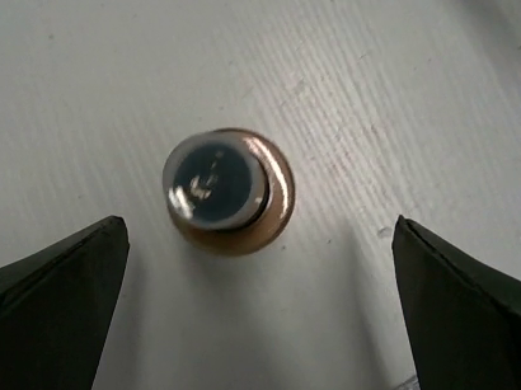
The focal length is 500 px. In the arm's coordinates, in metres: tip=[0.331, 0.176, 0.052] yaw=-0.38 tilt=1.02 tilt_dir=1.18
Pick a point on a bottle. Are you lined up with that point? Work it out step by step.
Bottle: pixel (225, 187)
Going straight down, the gripper lands at: (258, 230)
Error right in the picture ≈ -0.006 m
Error up in the picture ≈ 0.007 m
Picture right, in the arm's axes = (cos(yaw), sin(yaw)) = (cos(-0.38), sin(-0.38)) = (0.929, -0.371)
Picture up, in the arm's axes = (-sin(yaw), cos(yaw)) = (0.371, 0.929)
Move = error right × picture right + error up × picture up = -0.006 × (0.929, -0.371) + 0.007 × (0.371, 0.929) = (-0.003, 0.009) m
Goal = tip + move = (0.331, 0.176) + (-0.003, 0.009) = (0.328, 0.185) m
Distance to move = √((-0.003)² + 0.009²) = 0.009 m
Lined up (within 0.02 m)? 0.009 < 0.02, so yes
